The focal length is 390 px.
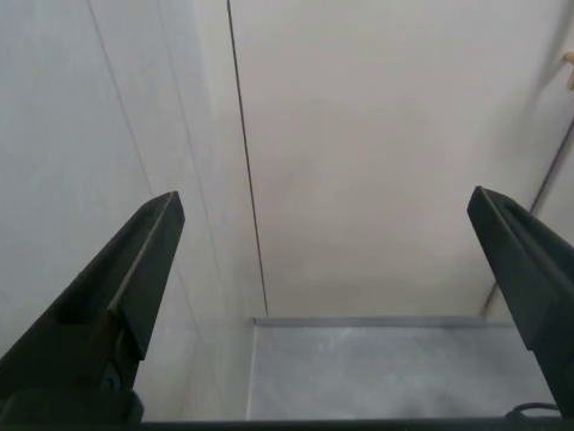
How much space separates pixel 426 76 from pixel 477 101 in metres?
0.072

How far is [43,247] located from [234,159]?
350mm

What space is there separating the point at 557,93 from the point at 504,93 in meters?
0.062

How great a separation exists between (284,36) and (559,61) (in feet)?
0.963

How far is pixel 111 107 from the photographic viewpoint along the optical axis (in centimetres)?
25.1

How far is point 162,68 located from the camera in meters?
0.330

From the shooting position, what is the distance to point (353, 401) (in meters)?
0.732

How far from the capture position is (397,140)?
0.476 m

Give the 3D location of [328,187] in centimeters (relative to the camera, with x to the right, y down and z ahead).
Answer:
(5.6, -3.8, 52.8)

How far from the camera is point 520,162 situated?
0.493 meters

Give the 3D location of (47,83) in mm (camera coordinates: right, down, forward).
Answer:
(-116, -64, 192)

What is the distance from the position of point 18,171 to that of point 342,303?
24.15 inches

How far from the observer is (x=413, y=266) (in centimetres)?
63.9

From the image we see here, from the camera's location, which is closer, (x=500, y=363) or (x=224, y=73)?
(x=224, y=73)

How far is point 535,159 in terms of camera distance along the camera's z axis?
1.606ft

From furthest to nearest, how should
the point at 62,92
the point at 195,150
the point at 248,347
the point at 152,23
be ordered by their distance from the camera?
the point at 248,347, the point at 195,150, the point at 152,23, the point at 62,92

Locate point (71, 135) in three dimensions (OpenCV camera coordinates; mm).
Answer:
(-115, -42, 212)

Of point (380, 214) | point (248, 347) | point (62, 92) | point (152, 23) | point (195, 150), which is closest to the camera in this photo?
point (62, 92)

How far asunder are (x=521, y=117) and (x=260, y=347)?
0.625 metres

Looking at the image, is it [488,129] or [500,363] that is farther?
[500,363]

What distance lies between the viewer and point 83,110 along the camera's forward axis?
222 mm

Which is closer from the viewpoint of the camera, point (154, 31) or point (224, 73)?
point (154, 31)

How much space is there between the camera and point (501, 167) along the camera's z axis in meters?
0.500
